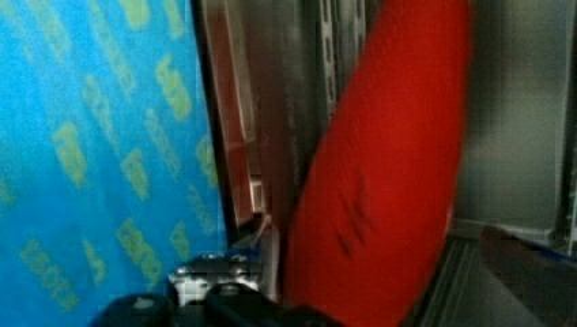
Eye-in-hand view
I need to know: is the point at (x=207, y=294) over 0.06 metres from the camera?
yep
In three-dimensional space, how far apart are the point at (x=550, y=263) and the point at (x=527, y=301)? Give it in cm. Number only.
2
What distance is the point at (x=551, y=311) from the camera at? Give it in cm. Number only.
12
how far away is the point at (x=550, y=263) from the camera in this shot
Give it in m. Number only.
0.13
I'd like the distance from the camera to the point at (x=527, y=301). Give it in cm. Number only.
14
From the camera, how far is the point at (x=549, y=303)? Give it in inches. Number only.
5
